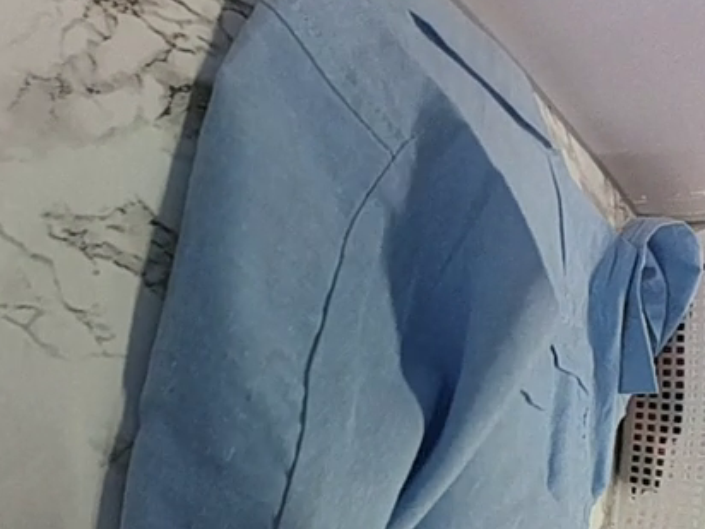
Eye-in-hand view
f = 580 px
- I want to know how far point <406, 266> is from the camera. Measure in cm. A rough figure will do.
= 16
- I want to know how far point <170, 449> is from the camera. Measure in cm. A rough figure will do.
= 13
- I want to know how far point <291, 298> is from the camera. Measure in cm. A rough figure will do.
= 14
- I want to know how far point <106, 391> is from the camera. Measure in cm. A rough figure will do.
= 13
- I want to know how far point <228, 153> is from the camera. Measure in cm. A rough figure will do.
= 14
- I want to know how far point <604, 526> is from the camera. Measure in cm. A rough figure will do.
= 49
